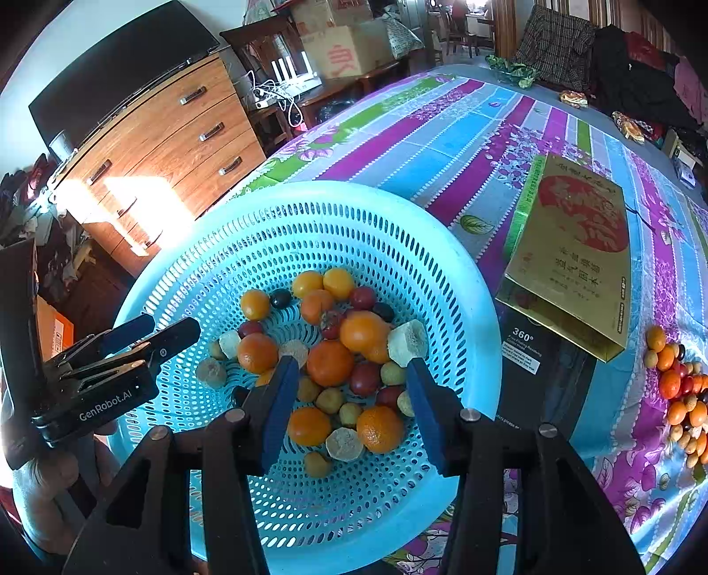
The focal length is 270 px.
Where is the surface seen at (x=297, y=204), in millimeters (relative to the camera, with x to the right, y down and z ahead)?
(-60, -96, 276)

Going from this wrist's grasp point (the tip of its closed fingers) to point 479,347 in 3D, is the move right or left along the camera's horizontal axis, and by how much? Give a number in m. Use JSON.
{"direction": "right", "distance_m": 0.076}

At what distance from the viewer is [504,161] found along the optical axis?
403mm

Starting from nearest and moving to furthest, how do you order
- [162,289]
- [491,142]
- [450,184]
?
[162,289], [450,184], [491,142]

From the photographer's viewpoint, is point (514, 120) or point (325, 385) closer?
point (325, 385)

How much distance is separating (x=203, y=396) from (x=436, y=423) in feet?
0.93

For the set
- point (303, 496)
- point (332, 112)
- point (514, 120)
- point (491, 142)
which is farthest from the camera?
point (332, 112)

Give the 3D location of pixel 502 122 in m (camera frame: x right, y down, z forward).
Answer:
(0.353, -0.407, 0.477)

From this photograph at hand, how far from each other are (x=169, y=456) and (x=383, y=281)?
257 millimetres

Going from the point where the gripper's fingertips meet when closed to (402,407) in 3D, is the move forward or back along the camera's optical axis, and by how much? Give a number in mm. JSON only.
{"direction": "forward", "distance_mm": 76}

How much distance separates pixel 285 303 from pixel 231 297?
77mm

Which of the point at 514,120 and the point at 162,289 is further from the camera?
the point at 514,120

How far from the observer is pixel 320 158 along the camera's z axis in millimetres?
480

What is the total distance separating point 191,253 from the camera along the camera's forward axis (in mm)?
268

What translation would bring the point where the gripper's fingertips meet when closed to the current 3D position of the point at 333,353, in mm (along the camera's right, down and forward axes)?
(-19, 17, 112)

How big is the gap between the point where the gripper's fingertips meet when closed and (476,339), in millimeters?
82

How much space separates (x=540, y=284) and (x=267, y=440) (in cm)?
19.0

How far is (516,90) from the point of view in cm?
59.7

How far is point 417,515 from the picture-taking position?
0.335 ft

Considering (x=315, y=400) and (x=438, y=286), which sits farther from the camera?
(x=315, y=400)

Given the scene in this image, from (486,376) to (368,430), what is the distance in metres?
0.10

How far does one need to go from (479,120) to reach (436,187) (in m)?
0.31

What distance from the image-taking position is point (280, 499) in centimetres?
18.5

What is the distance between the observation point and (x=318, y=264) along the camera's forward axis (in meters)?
0.31

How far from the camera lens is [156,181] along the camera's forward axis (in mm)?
732

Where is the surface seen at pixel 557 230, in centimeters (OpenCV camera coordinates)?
(17.6, -5.5, 18.1)

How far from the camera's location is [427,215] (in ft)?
0.71
